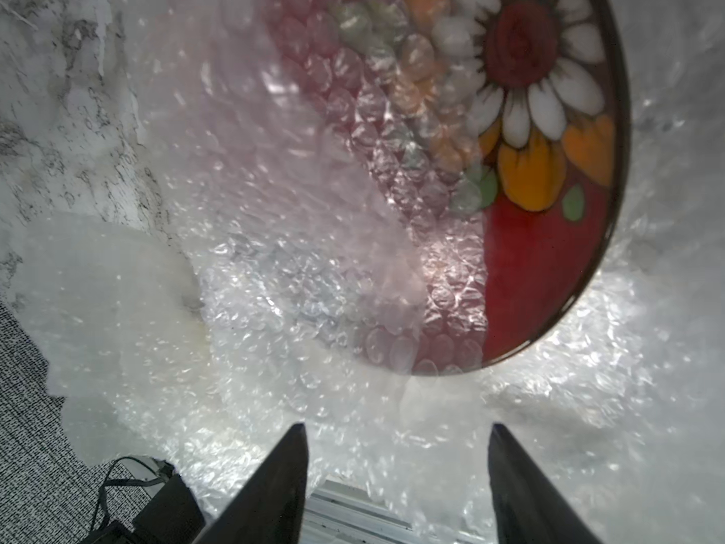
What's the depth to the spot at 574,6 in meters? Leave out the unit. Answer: 0.073
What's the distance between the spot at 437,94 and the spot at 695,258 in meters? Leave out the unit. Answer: 0.092
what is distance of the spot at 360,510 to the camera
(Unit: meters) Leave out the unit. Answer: 0.284
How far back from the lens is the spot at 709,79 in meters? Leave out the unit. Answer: 0.075
